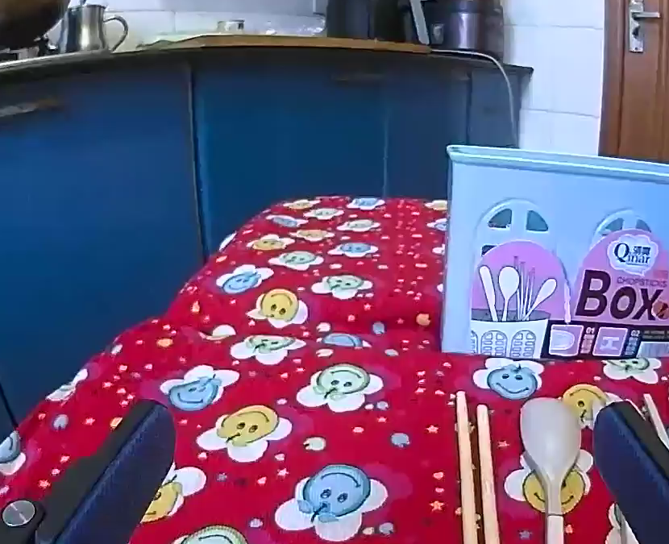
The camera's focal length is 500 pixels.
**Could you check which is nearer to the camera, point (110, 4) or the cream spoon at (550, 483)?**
The cream spoon at (550, 483), I think.

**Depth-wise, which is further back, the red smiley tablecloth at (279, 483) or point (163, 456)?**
I think the red smiley tablecloth at (279, 483).

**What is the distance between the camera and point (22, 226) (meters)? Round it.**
Maybe 0.56 meters.

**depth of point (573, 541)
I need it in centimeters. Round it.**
Close to 14 centimeters.

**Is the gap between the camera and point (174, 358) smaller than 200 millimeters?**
nope

